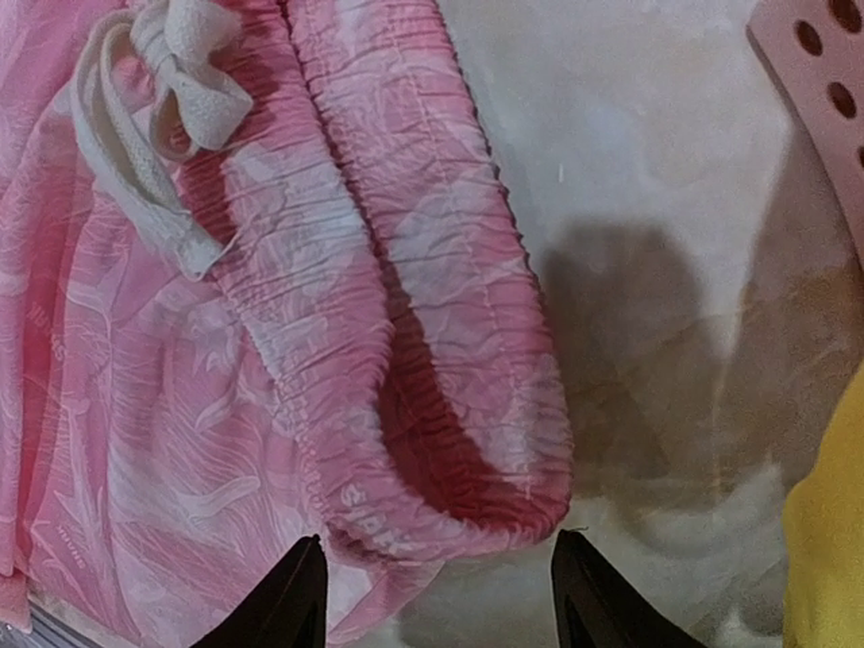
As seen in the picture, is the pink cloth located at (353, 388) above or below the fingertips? above
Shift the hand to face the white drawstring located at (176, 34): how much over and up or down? left by 5.7 centimeters, up by 11.2 centimeters
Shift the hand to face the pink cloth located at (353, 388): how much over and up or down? left by 1.8 centimeters, up by 3.6 centimeters
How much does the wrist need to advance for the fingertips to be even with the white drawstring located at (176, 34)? around 3.2 centimeters
